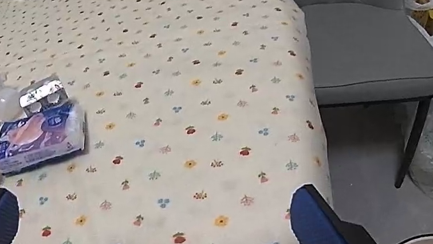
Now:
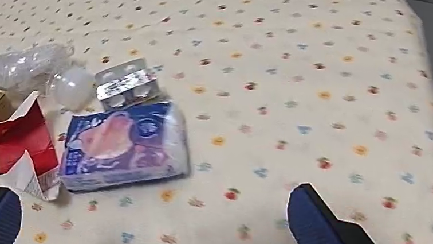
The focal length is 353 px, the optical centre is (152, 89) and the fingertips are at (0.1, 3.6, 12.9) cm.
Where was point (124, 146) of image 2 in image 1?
[37, 135]
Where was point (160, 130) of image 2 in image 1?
[64, 121]
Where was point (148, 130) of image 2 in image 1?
[55, 121]
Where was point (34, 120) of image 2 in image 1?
out of view
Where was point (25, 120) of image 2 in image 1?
out of view
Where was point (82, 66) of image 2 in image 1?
[14, 89]
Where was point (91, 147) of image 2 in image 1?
[15, 139]
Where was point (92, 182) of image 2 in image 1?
[16, 163]
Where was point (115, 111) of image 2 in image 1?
[34, 114]
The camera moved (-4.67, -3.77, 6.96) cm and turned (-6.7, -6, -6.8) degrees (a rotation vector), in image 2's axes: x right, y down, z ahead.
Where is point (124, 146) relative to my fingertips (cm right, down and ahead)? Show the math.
Match in image 1: (37, 135)
Lens distortion: small
Without the rotation = (37, 135) rotated by (6.7, 6, 6.8) degrees = (75, 82)
Shift in y = 82 - 146 = -64 px
Pixels from centre = 82 - 89 = -7 px
Depth = (focal length × move down - pixels from centre × move ahead) / shift = (353 × (-3.77) - (-7) × 6.96) / (-64) = (-1330.81 - (-48.72)) / (-64) = -1282.09 / (-64) = 20.0 cm
Right of the camera = (x - centre x) × depth / focal length = (124 - 152) × 20.0 / 353 = -1.6 cm
Down from the camera = (y - centre y) × depth / focal length = (146 - 89) × 20.0 / 353 = 3.2 cm
Offset = (right, down, depth) - fingertips = (-1.6, 3.2, 20.0) - (0.1, 3.6, 12.9) = (-1.7, -0.4, 7.1) cm
If I closed now, would that point be between the fingertips? no
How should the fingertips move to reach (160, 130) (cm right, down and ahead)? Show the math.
Match in image 1: (64, 121)
Lens distortion: small
Without the rotation = (64, 121) rotated by (6.7, 6, 6.8) degrees = (102, 71)
Shift in y = 71 - 130 = -59 px
Pixels from centre = 71 - 89 = -18 px
Depth = (focal length × move down - pixels from centre × move ahead) / shift = (353 × (-3.77) - (-18) × 6.96) / (-59) = (-1330.81 - (-125.28)) / (-59) = -1205.53 / (-59) = 20.4 cm
Right of the camera = (x - centre x) × depth / focal length = (160 - 152) × 20.4 / 353 = 0.5 cm
Down from the camera = (y - centre y) × depth / focal length = (130 - 89) × 20.4 / 353 = 2.4 cm
Offset = (right, down, depth) - fingertips = (0.5, 2.4, 20.4) - (0.1, 3.6, 12.9) = (0.4, -1.2, 7.5) cm
If I closed now, would that point be between the fingertips? no
